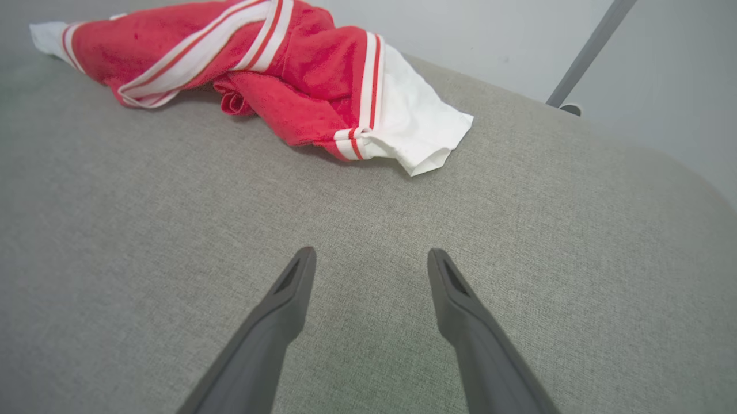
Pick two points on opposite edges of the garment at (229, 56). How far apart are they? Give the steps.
Physical size ≈ 34.9 cm
Edge pixels: (88, 21), (473, 118)
Apparent size = √((473 − 88)² + (118 − 21)²) = 397 px
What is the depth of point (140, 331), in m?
0.167
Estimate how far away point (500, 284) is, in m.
0.201
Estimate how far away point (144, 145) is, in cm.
23.0
